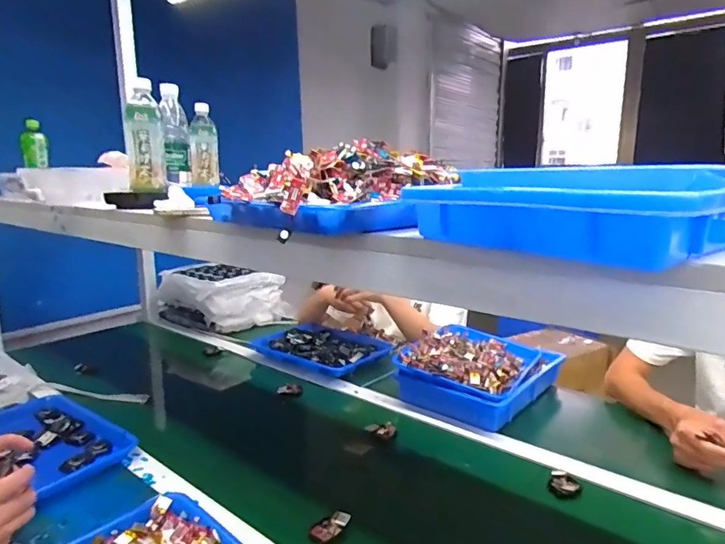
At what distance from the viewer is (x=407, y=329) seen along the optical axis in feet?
3.64

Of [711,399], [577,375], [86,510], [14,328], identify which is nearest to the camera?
[86,510]

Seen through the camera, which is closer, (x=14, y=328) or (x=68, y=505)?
(x=68, y=505)

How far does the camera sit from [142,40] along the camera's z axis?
55.60 inches

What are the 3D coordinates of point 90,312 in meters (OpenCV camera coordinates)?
(-1.024, 0.154, 1.826)

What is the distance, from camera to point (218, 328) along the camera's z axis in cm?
137.0

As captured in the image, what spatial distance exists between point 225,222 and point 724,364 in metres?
0.96

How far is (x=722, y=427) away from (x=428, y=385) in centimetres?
46.3

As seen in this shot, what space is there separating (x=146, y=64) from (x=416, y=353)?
1.17 metres

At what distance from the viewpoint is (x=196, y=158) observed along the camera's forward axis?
3.348 feet

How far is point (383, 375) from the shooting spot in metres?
1.09

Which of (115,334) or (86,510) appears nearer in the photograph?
(86,510)

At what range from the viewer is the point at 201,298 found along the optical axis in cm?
132.6

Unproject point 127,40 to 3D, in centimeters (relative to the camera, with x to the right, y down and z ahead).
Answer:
(-64.3, -63.1, 132.2)

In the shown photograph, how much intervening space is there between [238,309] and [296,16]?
1.59 metres

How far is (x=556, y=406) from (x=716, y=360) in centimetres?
30.6

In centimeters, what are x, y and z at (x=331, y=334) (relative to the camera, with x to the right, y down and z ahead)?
(-8.3, 16.8, 129.5)

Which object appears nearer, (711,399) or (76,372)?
(711,399)

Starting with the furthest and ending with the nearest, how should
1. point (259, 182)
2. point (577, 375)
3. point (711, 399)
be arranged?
1. point (577, 375)
2. point (711, 399)
3. point (259, 182)

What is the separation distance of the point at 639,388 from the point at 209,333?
103.1cm

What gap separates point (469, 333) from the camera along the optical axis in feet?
3.75

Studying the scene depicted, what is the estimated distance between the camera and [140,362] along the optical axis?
1407 millimetres

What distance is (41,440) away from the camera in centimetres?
83.1
